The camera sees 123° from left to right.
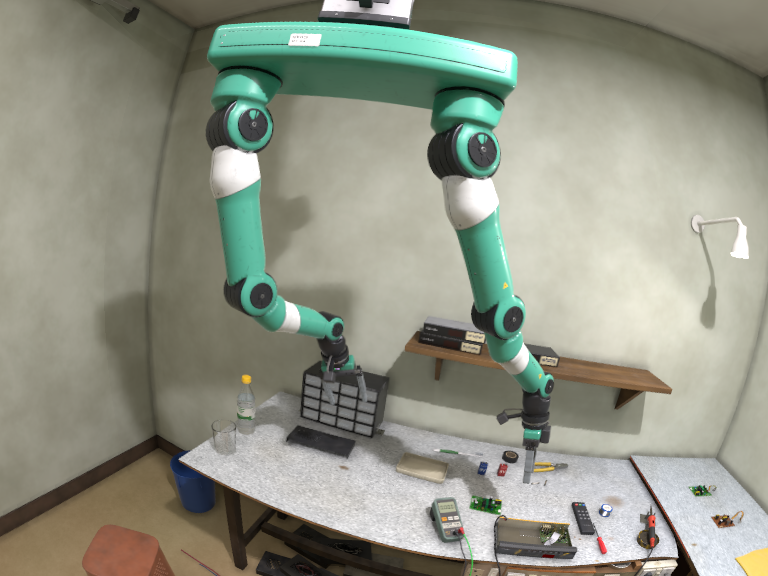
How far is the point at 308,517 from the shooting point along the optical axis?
782mm

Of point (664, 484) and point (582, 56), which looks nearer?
point (664, 484)

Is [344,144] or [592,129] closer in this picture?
[592,129]

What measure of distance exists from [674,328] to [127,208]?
2.541 meters

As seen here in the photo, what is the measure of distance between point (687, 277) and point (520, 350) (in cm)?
99.2

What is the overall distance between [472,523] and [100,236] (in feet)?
6.311

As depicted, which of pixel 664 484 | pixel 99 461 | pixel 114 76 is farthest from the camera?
pixel 99 461

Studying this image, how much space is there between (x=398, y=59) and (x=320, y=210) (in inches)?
37.91

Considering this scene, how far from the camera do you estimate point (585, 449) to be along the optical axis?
119.2 centimetres

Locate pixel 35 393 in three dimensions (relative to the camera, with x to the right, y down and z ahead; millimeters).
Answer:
(-1581, 479, 1010)

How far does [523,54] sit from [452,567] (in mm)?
2294

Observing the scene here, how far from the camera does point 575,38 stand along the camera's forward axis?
3.413 ft

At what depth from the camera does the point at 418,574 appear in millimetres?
1144

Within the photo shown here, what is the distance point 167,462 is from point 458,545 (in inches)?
73.27

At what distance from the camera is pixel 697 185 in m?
0.976

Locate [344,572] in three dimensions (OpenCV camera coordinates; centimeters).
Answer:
(-17.6, 126.7, 122.7)

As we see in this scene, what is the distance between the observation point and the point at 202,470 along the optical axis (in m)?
0.862

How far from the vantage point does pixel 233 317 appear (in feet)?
5.076

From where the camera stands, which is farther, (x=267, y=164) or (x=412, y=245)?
(x=267, y=164)

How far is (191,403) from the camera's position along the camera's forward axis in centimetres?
169.4

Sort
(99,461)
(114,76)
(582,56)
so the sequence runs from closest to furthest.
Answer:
(582,56) → (114,76) → (99,461)

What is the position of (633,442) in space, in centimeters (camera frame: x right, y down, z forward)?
(104.0, 64.4, 113.3)

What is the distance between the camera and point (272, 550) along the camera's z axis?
1.310 meters
